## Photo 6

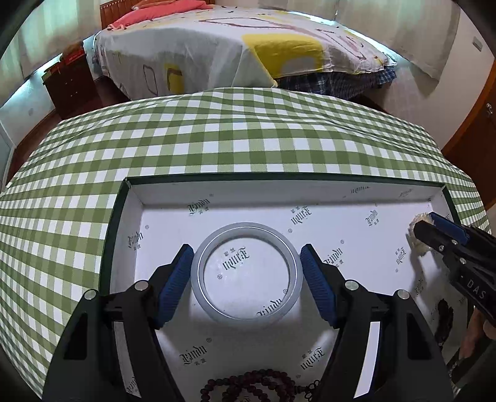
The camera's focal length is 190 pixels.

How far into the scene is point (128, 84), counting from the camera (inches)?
25.9 inches
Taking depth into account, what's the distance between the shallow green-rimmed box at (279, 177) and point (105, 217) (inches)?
5.7 inches
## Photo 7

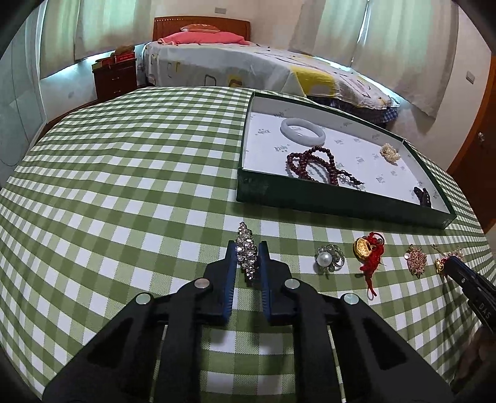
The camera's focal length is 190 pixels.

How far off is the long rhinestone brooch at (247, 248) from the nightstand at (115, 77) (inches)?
82.2 inches
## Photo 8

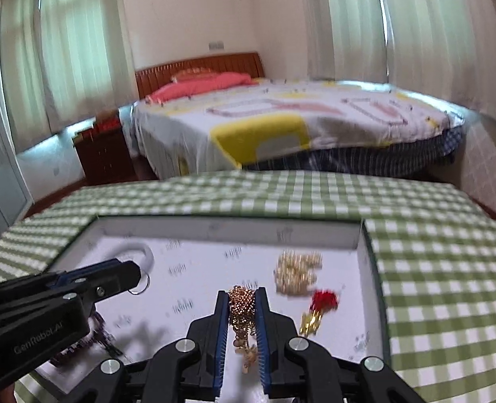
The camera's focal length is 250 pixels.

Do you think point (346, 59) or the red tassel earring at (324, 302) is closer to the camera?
The red tassel earring at (324, 302)
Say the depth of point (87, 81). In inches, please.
68.9 inches
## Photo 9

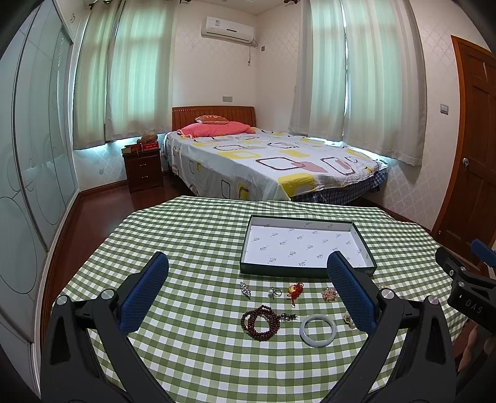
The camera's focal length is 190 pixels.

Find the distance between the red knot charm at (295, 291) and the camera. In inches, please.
13.7 inches
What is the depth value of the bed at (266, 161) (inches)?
41.0 inches
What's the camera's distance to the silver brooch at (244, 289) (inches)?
14.2 inches
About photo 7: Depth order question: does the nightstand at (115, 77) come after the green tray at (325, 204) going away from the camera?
Yep
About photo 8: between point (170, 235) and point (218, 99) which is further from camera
Point (218, 99)
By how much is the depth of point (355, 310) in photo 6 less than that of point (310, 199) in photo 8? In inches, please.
10.1 inches
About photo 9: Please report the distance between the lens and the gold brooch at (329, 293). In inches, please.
13.5 inches
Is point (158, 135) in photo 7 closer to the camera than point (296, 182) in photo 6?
Nope
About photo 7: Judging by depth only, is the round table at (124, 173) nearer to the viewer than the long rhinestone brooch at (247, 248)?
Nope
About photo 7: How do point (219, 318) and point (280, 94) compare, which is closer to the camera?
Point (219, 318)
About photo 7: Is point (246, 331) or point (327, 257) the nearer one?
Point (246, 331)
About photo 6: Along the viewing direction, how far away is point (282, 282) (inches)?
4.6 inches
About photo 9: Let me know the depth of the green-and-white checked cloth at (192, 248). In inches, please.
19.0 inches
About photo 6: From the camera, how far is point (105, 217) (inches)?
5.1 inches
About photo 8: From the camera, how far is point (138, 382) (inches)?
2.2 inches
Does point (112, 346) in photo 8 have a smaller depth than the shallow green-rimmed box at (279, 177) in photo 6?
Nope
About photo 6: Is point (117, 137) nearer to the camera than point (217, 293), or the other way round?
Point (217, 293)
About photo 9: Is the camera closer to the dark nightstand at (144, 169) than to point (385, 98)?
Nope
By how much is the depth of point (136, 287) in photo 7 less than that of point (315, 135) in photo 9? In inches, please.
76.8 inches
